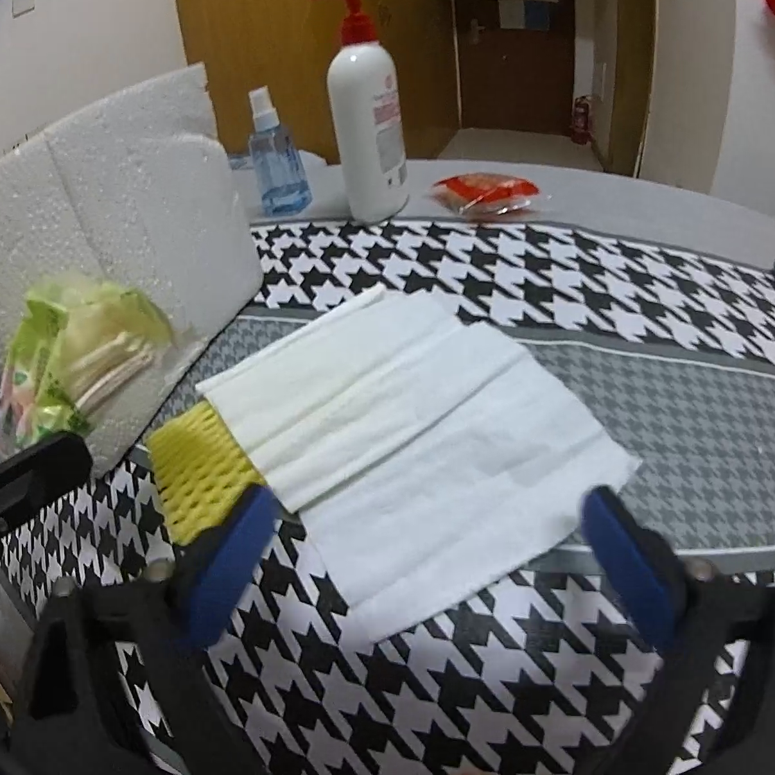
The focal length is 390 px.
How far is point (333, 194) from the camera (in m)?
0.355
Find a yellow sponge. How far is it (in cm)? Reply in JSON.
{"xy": [200, 466], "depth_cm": 14.1}
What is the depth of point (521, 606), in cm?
11.4
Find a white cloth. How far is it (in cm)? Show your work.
Location: (432, 460)
Endpoints: (299, 516), (534, 360)
Apparent size = sqrt((534 - 299)^2 + (516 - 360)^2) = 282 px
True size: about 11.5 cm
Distance from the camera = focal length * true size / apparent size = 390 * 11.5 / 282 = 15.9 cm
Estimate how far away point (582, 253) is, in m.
0.250
